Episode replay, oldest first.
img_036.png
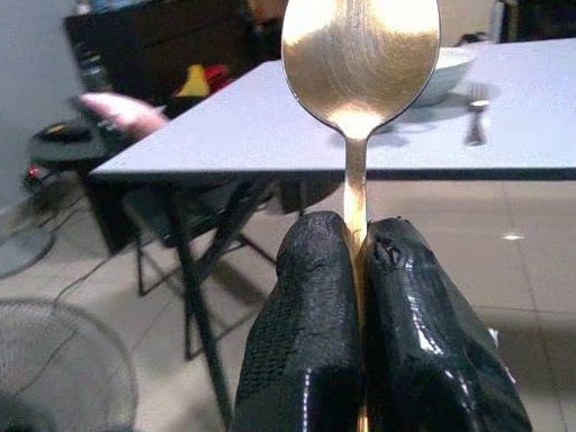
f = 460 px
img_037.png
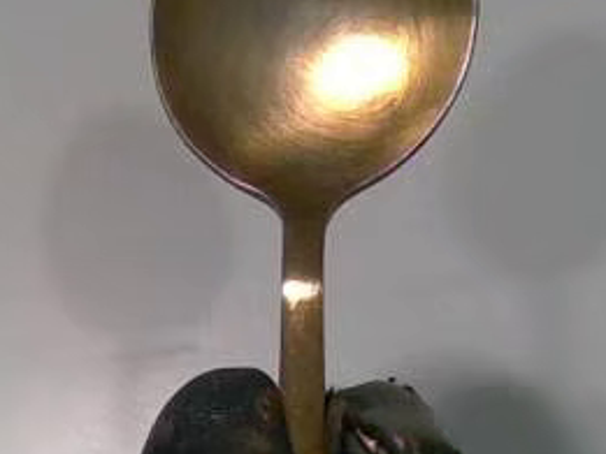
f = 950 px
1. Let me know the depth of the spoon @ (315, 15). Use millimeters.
approx. 119 millimetres
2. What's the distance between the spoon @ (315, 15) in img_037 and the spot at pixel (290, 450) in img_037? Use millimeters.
approx. 57 millimetres
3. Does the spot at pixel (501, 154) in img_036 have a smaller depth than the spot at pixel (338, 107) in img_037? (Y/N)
N
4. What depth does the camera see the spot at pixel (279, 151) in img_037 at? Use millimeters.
approx. 117 millimetres
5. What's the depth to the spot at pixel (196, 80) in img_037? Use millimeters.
approx. 121 millimetres
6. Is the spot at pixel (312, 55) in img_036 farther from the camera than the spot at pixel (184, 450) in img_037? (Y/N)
Y
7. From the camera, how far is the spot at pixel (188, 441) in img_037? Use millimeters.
approx. 81 millimetres
